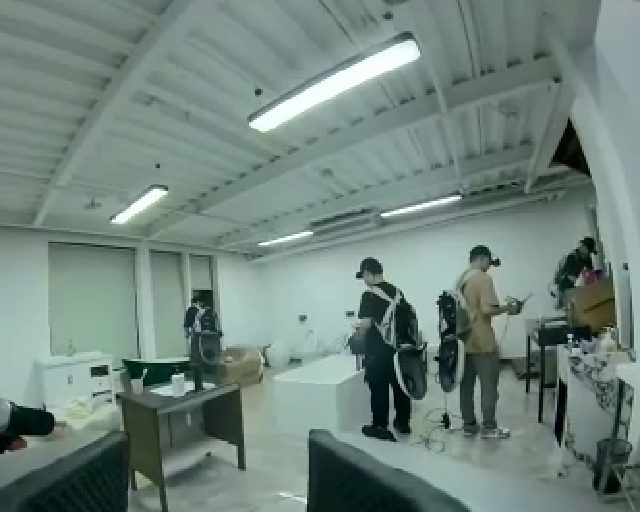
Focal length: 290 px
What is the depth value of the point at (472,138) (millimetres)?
I'd estimate 3581 millimetres.
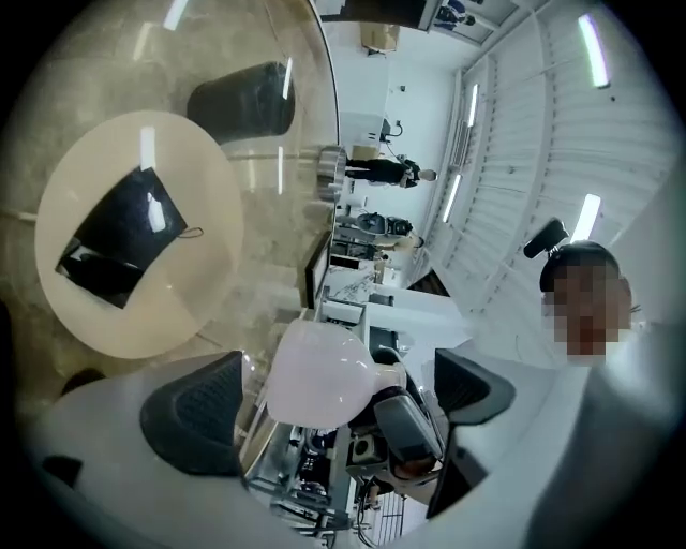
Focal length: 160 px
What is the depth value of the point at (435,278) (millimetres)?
I'd estimate 4006 millimetres.
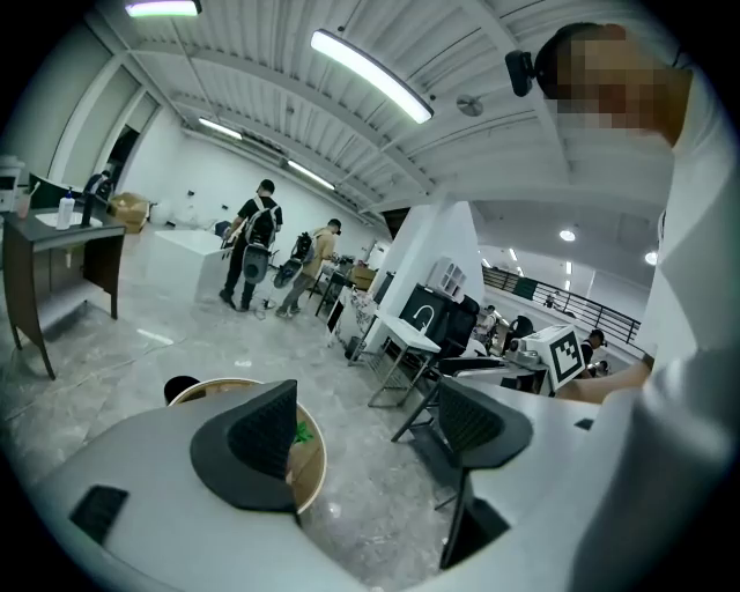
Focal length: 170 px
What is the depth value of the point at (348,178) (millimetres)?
I'd estimate 3576 millimetres.
